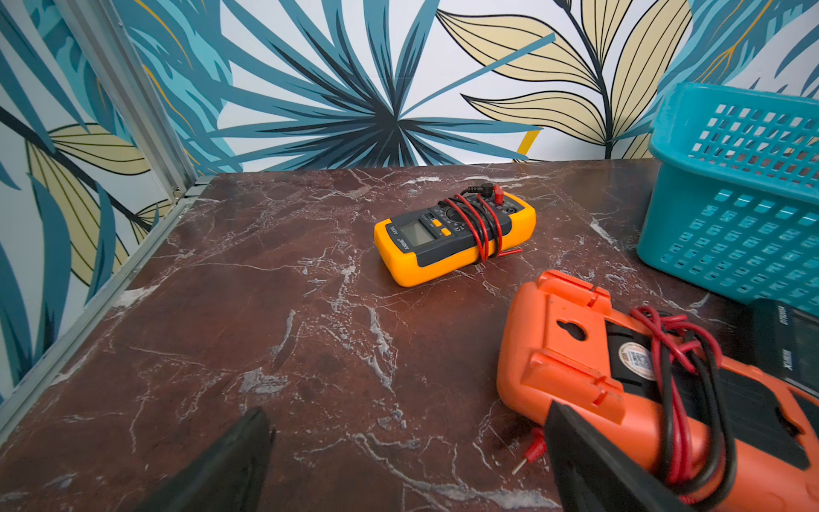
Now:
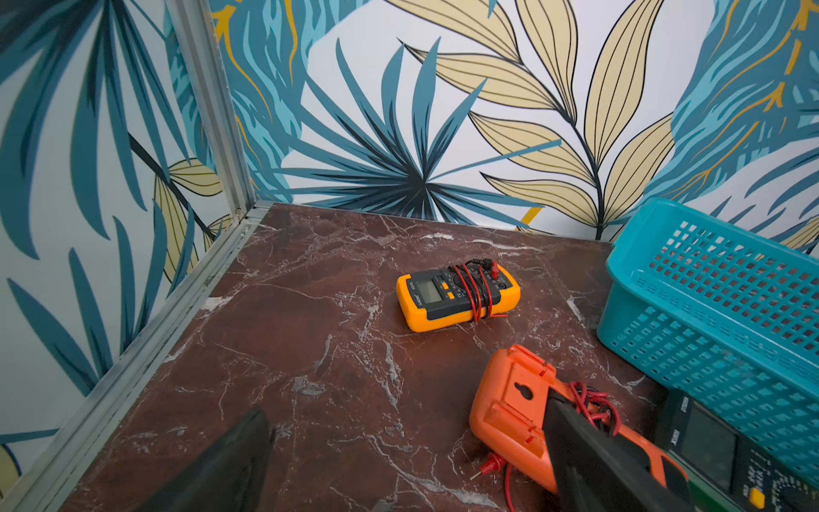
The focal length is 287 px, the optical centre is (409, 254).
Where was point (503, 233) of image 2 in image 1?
[499, 166]
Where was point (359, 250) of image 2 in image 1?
[326, 208]
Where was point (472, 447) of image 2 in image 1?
[506, 424]
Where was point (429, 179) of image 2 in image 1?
[401, 115]
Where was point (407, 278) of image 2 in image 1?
[387, 223]
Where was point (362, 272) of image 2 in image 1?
[332, 232]
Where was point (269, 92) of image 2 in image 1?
[178, 24]
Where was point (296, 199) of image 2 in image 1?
[246, 167]
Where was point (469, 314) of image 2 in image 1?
[473, 252]
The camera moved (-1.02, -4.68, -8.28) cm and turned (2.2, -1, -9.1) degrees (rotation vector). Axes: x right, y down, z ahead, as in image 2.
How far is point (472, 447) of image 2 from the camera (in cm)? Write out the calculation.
Match in image 1: (506, 424)
Lens distortion: small, but non-square pixels can throw off triangulation
Depth ≈ 25.6 cm
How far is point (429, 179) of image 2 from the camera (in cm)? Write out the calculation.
Match in image 1: (401, 115)
Lens distortion: small, but non-square pixels can throw off triangulation
Depth ≈ 49.6 cm
